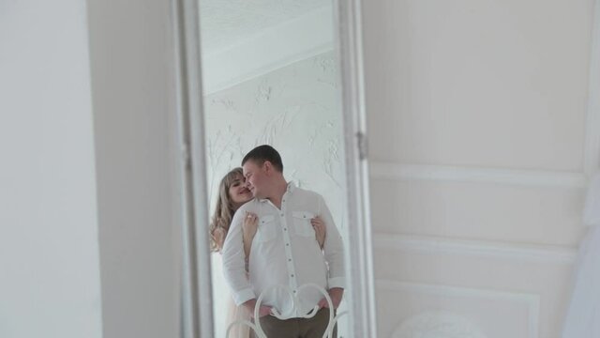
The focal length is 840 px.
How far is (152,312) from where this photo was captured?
1690mm

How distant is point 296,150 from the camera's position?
166cm

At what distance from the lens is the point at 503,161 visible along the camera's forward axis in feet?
5.54

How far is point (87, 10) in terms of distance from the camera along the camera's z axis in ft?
5.01

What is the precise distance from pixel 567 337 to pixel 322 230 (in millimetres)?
519

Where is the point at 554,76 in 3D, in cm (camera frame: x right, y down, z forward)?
(50, -18, 164)

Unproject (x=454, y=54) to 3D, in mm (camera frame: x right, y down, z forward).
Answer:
(314, -232, 1699)

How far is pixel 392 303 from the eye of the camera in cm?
178

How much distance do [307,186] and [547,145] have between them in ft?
1.59

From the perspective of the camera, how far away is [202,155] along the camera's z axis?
5.36 feet

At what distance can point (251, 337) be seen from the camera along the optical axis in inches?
66.5

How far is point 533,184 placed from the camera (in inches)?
65.8

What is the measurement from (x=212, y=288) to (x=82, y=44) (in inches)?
20.9

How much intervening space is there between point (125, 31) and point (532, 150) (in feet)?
2.74

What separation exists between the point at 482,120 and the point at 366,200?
0.94 feet

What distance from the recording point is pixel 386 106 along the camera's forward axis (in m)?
1.75

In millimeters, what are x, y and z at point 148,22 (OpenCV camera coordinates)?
(-300, -291, 1655)

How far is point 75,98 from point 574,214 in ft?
3.25
